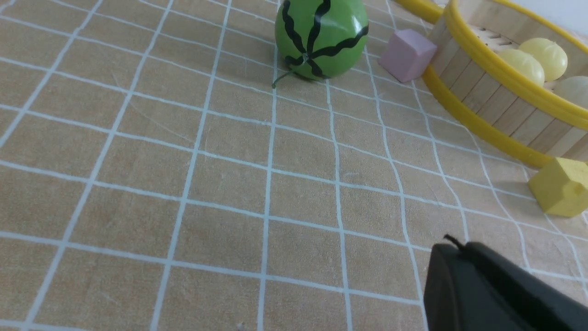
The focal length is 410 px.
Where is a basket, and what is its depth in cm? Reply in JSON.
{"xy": [531, 123], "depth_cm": 37.0}
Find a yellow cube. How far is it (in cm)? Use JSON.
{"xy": [558, 184], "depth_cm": 34.1}
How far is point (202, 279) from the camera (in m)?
0.205
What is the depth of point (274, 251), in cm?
22.9
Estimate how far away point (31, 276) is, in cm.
18.1
